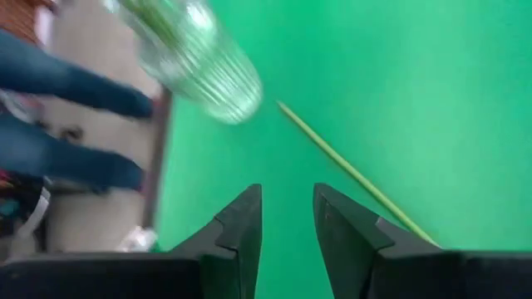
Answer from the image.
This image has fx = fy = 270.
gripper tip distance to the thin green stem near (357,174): 116 mm.
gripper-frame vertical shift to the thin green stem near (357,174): Down: 37 mm.
